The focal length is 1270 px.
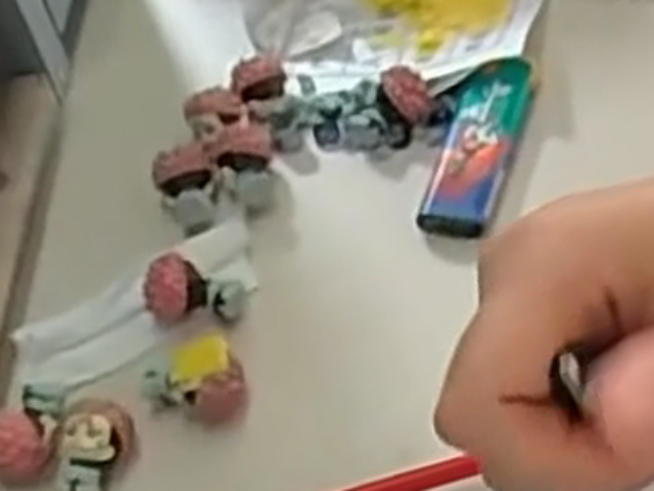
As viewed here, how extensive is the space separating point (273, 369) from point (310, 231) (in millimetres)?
54

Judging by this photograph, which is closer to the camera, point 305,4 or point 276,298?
point 276,298

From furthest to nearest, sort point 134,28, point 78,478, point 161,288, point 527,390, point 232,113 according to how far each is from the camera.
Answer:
1. point 134,28
2. point 232,113
3. point 161,288
4. point 78,478
5. point 527,390

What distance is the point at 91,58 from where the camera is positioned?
485 mm

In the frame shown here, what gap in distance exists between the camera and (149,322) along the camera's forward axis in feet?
1.302

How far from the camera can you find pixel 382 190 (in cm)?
42.7

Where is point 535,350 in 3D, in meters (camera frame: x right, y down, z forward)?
(0.036, 0.018, 0.217)

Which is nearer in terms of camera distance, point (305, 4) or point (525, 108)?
point (525, 108)

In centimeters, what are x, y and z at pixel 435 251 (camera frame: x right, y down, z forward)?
(3.5, 0.2, 40.7)

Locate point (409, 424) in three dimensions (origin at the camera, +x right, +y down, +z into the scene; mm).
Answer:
(24, 53, 375)

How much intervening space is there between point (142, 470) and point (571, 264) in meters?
0.184

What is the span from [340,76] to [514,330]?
261mm

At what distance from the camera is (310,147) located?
1.461 ft

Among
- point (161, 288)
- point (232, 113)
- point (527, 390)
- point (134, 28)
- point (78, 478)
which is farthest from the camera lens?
point (134, 28)

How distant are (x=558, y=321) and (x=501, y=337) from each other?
0.010m

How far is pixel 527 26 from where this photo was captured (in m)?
0.449

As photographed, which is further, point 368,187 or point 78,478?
point 368,187

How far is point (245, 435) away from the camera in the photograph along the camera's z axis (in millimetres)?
377

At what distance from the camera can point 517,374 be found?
8.52 inches

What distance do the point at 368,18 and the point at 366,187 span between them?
0.274 feet

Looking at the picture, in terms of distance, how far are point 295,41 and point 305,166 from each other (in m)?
0.058

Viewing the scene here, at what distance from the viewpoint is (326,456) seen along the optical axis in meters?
0.373

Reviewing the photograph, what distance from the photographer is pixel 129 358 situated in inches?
15.50
